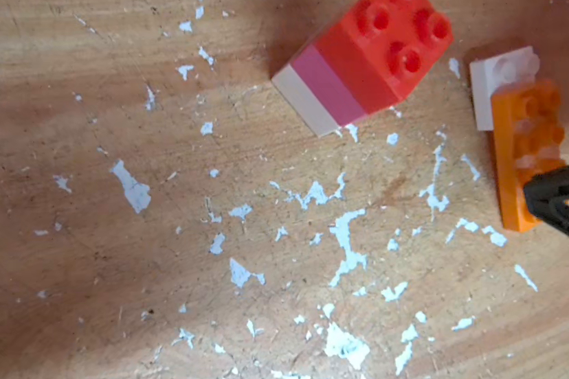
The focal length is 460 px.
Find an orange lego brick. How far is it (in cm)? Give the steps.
Location: (525, 109)
Opposite edges: (495, 159), (559, 153)
Size in the image = √((559 − 495)² + (159 − 153)²) = 64 px
Actual size ≈ 2.9 cm
Depth = focal length × actual size / size in the image = 460 × 2.9 / 64 = 20.8 cm
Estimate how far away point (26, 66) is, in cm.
16.5
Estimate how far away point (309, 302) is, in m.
0.196
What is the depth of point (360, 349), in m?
0.203
